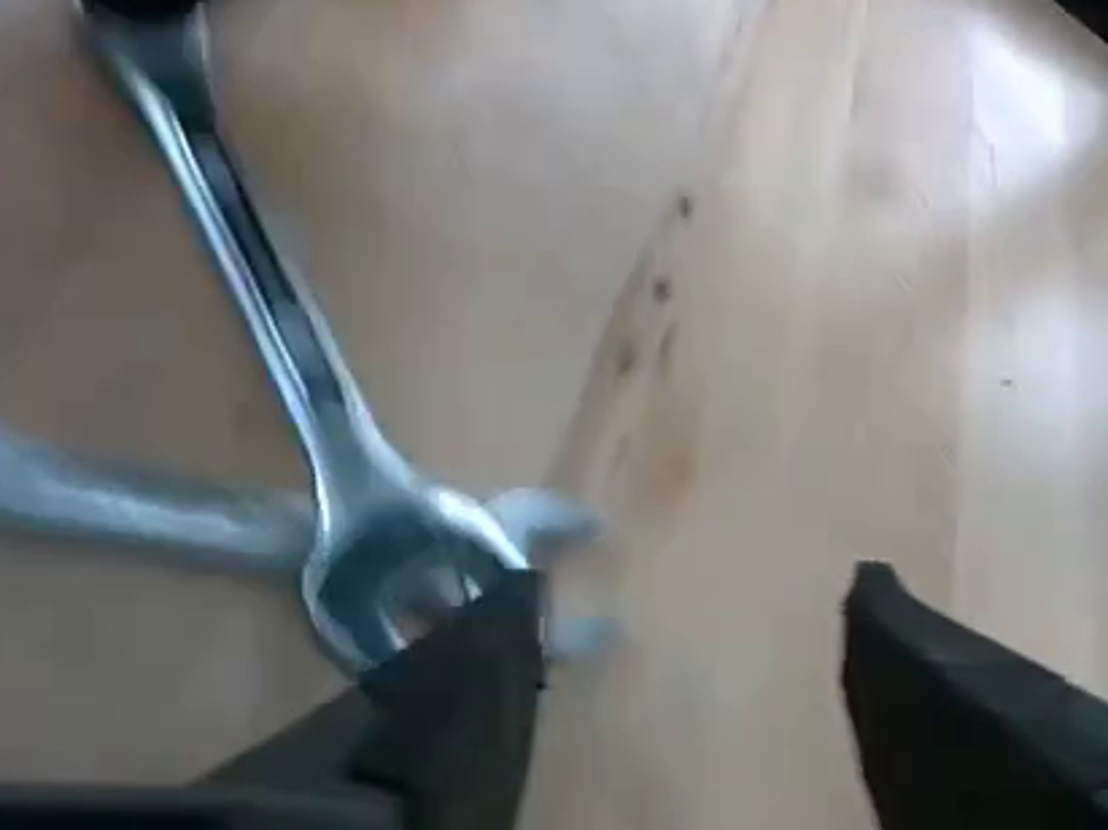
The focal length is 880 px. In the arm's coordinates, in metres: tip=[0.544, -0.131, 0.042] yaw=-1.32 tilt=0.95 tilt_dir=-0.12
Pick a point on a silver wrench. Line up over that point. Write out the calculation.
Silver wrench: pixel (389, 569)
Going straight down, the gripper lands at: (569, 691)
Gap right in the image ≈ -0.031 m
Gap up in the image ≈ 0.015 m
Image right, in the arm's axes = (cos(yaw), sin(yaw)) = (cos(-1.32), sin(-1.32)) = (0.248, -0.969)
Image up, in the arm's axes = (-sin(yaw), cos(yaw)) = (0.969, 0.248)
Move = gap right × image right + gap up × image up = -0.031 × (0.248, -0.969) + 0.015 × (0.969, 0.248) = (0.007, 0.034) m
New position = tip + move = (0.544, -0.131) + (0.007, 0.034) = (0.551, -0.097) m
Distance to move = √(0.007² + 0.034²) = 0.035 m
Lined up before moving (within 0.02 m)? 0.035 ≥ 0.02, so no
